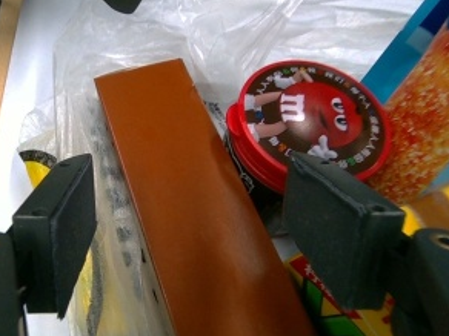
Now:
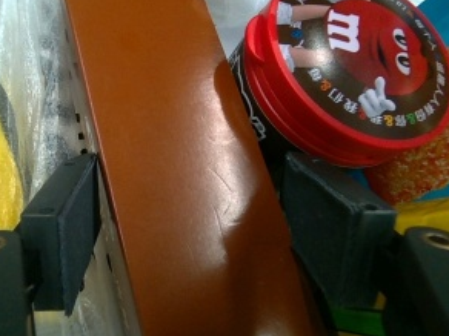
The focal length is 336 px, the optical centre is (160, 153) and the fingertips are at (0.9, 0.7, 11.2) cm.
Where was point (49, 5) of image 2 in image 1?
[93, 107]
